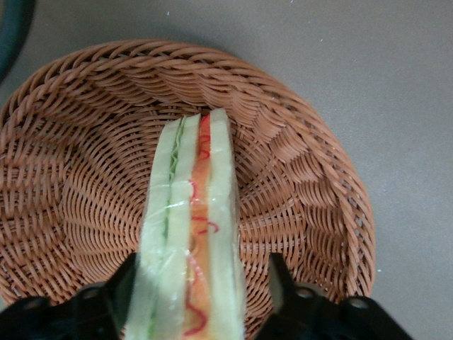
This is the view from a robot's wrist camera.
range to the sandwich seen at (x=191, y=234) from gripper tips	0.034 m
